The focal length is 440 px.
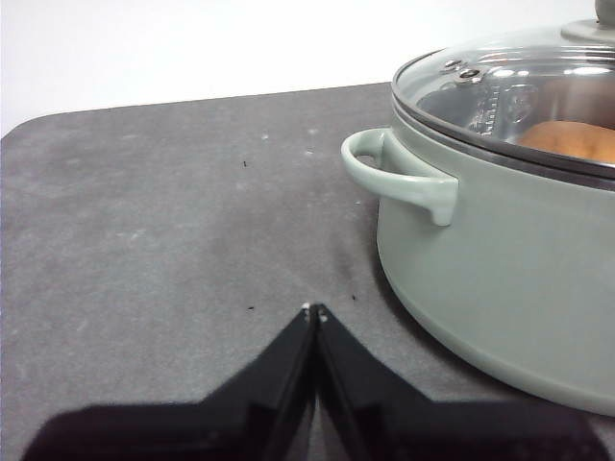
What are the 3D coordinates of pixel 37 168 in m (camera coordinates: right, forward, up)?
(-0.329, 0.522, 0.075)

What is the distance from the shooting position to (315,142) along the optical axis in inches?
21.78

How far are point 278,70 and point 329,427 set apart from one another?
70.5cm

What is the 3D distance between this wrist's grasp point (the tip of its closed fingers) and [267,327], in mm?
165

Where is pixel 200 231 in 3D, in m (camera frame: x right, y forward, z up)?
(-0.102, 0.391, -0.001)

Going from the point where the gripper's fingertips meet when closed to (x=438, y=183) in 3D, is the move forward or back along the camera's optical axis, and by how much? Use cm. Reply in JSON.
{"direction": "forward", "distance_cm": 6.6}

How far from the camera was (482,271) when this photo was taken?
20.5cm

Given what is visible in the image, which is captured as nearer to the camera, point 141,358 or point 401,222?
point 401,222

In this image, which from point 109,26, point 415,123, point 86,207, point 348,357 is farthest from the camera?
point 109,26

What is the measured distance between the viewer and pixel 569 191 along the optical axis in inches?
6.41

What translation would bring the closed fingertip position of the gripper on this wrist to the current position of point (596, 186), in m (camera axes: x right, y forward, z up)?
(0.101, 0.025, 0.043)

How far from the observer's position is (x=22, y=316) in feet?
1.01

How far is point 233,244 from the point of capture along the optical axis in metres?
0.37

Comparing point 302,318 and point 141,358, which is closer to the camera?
point 302,318

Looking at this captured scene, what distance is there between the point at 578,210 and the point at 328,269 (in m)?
0.20

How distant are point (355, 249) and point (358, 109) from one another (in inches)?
14.06

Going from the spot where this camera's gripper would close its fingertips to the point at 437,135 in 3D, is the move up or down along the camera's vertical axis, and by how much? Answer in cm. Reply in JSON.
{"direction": "up", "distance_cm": 7.1}

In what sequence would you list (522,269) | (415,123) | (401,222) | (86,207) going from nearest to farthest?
(522,269)
(415,123)
(401,222)
(86,207)

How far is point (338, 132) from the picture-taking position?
1.897 feet

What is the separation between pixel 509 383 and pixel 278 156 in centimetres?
37.1

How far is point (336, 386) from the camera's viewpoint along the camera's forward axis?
8.7 centimetres

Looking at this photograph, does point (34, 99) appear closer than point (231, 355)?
No

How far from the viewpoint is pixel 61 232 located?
15.73 inches

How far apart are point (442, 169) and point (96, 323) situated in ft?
0.81

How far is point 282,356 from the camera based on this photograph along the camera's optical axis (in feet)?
0.32

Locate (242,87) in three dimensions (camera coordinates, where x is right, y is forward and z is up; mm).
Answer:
(-121, 734, 241)

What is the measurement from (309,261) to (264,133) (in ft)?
0.96
